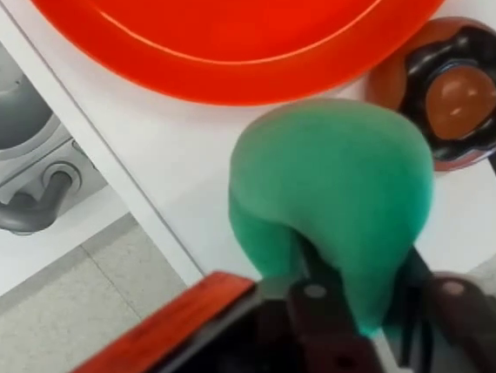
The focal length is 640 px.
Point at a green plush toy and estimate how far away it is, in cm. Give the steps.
Position in the image: (331, 165)
Endpoints: (232, 158), (414, 239)
Size in pixels = sqrt((414 - 232)^2 + (239 - 158)^2) = 199 px
Real size ≈ 5.1 cm
Depth = focal length * real size / size in pixels = 640 * 5.1 / 199 = 16.4 cm
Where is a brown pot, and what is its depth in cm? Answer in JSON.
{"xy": [452, 80], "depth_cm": 23.9}
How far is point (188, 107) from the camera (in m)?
0.260
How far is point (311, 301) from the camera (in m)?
0.125
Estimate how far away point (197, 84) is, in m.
0.241
